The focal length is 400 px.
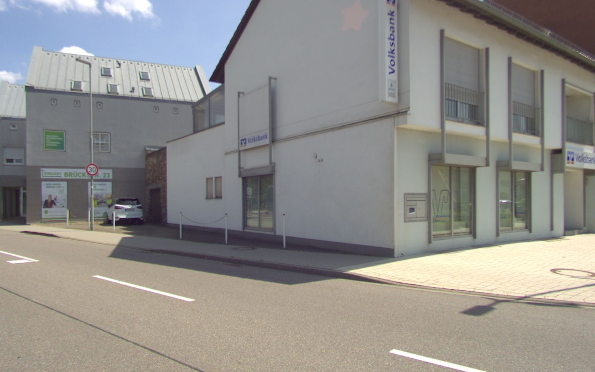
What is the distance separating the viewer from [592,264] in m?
9.13

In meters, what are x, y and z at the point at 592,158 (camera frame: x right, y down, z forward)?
(11.08, -1.01, 16.56)

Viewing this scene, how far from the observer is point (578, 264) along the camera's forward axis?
9149 mm

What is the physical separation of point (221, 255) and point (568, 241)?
1119 cm

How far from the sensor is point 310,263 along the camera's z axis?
30.2ft

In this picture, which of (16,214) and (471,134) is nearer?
(471,134)

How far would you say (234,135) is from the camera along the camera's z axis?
16077 millimetres

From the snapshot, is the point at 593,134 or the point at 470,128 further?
the point at 593,134

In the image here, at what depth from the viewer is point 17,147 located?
32454mm

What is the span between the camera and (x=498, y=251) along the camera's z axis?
10830 mm

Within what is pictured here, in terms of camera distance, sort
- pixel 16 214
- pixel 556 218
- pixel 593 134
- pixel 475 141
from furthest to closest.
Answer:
pixel 16 214
pixel 593 134
pixel 556 218
pixel 475 141

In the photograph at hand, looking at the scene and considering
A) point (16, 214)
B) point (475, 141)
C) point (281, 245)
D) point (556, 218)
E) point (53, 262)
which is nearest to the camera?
point (53, 262)

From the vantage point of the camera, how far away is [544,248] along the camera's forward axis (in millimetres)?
11754

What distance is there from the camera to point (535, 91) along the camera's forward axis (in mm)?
14067

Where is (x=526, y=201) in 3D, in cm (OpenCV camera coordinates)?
(752, 51, 1425)

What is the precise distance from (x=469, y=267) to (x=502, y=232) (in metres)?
4.86

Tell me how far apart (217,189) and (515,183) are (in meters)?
11.0

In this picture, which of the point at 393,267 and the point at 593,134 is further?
the point at 593,134

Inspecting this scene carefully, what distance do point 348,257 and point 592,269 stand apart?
486cm

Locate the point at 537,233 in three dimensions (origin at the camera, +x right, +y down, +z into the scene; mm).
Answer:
(8000, 1582, 14430)

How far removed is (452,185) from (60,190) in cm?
2354

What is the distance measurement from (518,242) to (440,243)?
12.2 ft

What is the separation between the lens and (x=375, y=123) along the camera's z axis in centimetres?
1022
